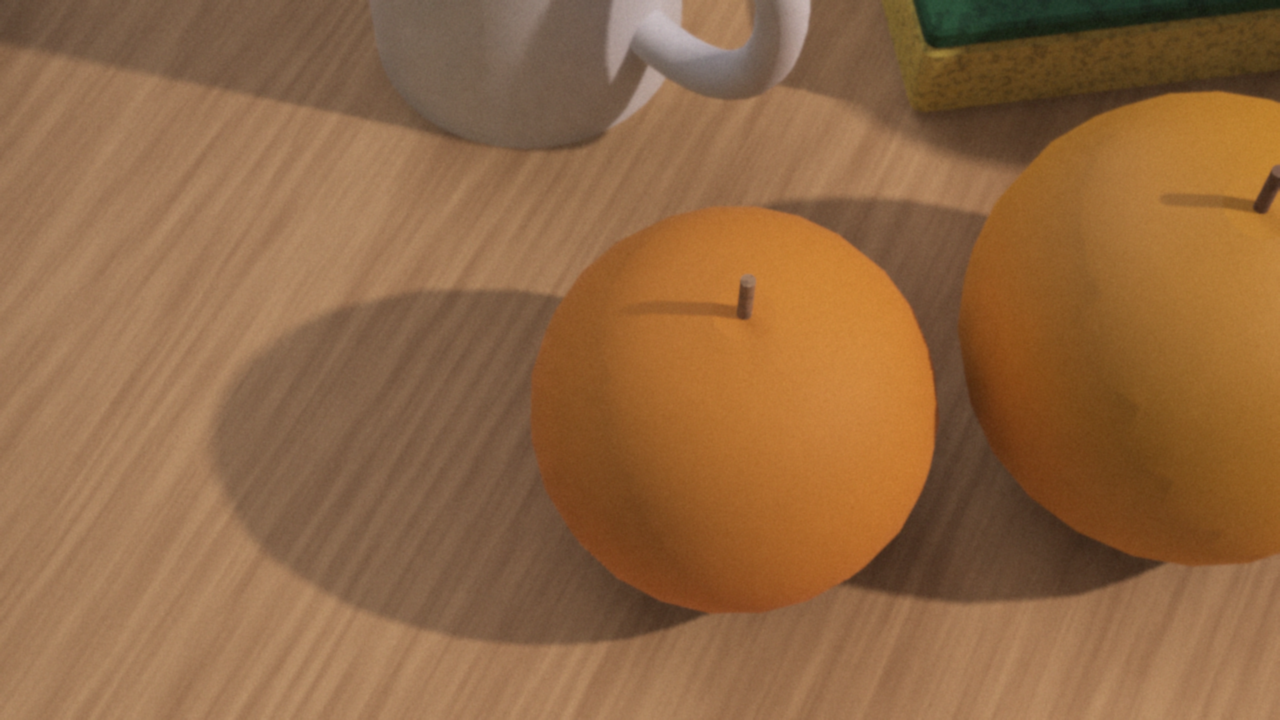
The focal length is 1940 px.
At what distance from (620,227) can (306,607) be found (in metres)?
0.10

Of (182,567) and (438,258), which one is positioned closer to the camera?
(182,567)

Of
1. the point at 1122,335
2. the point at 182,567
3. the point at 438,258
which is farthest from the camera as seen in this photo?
the point at 438,258

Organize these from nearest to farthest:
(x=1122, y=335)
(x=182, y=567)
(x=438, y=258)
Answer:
1. (x=1122, y=335)
2. (x=182, y=567)
3. (x=438, y=258)

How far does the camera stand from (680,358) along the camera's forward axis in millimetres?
312

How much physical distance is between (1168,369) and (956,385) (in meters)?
0.08

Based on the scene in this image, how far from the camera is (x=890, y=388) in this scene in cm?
31.8

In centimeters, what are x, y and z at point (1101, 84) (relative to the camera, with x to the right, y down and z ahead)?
(9.9, -5.9, 41.5)

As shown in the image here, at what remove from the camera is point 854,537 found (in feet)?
1.05

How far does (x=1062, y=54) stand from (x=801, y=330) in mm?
123

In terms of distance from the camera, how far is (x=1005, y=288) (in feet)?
1.08

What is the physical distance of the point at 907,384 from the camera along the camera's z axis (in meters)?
0.32

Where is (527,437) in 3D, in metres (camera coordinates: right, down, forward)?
(-0.022, 0.015, 0.377)

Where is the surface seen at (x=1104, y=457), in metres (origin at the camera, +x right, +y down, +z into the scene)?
(0.076, 0.016, 0.318)

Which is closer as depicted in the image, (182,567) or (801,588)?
(801,588)

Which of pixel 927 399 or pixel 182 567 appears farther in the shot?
pixel 182 567

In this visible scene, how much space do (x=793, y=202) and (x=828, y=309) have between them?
91mm

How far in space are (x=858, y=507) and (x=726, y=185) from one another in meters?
0.11

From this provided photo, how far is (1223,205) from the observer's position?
1.024ft

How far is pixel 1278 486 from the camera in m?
0.31

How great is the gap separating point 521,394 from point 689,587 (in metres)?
0.07

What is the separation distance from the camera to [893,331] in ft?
1.06

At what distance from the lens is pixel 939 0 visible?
1.295ft
